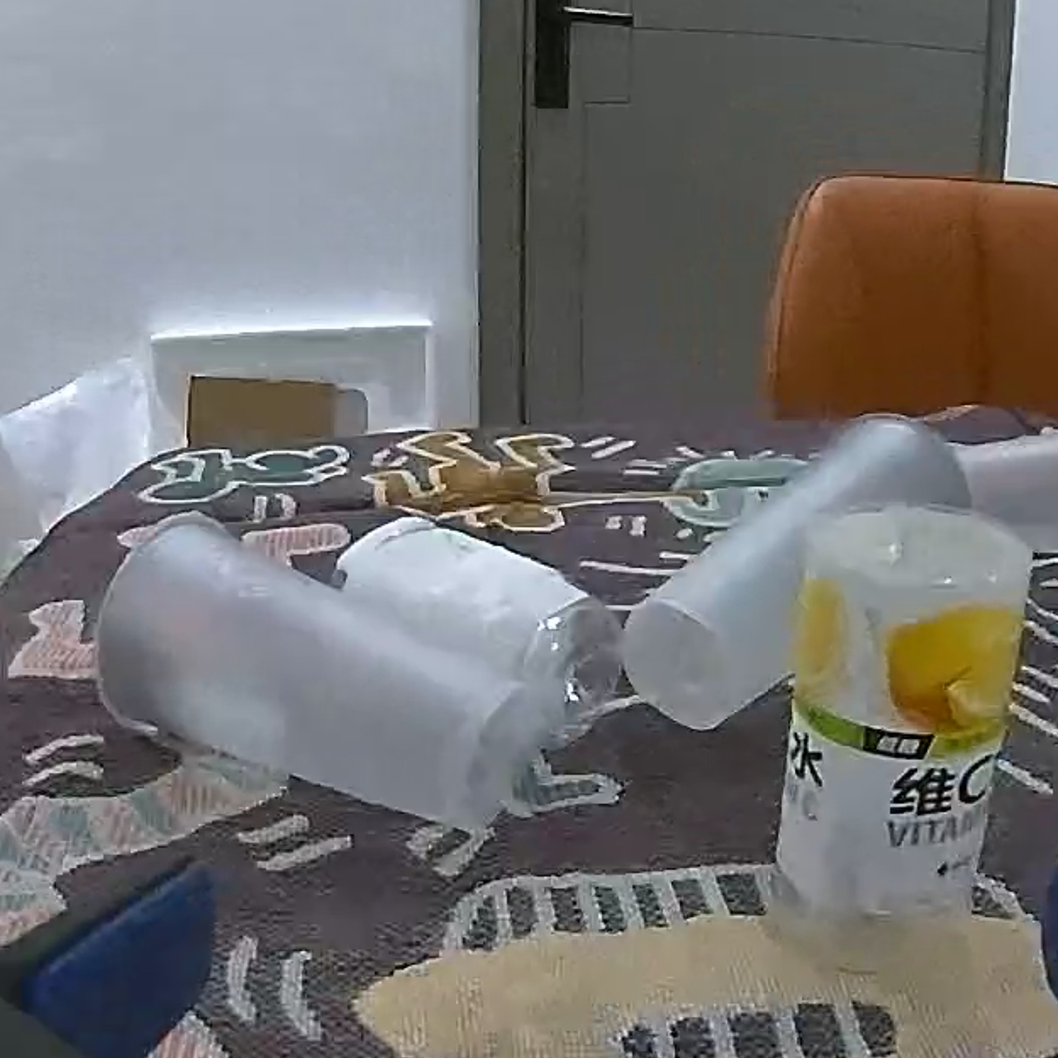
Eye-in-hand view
Prompt: To look directly at the long cup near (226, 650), should a person sharing the camera's viewpoint turn left or right?
Response: Left

Prompt: If this photo were printed across a two-page spread, which page would the long cup be on, left or right?
Response: Left

